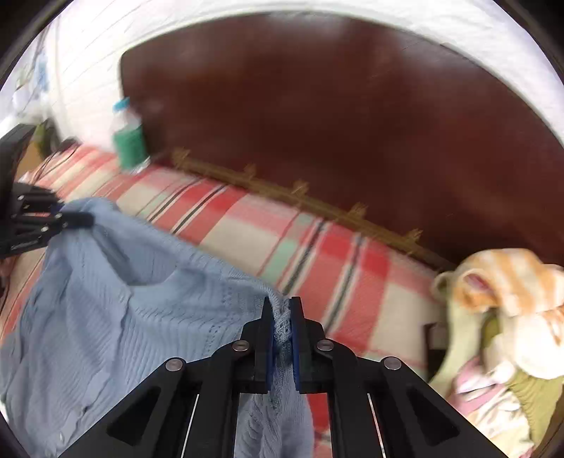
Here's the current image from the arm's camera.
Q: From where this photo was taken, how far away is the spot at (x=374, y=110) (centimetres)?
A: 16.9cm
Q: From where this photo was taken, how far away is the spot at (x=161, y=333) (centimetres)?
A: 12.9cm
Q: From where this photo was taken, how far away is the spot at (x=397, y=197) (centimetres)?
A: 21.8cm
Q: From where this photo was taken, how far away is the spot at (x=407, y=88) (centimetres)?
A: 13.6cm
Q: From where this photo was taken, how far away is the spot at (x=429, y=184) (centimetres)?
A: 18.8cm
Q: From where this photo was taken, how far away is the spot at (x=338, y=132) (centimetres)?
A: 20.4cm
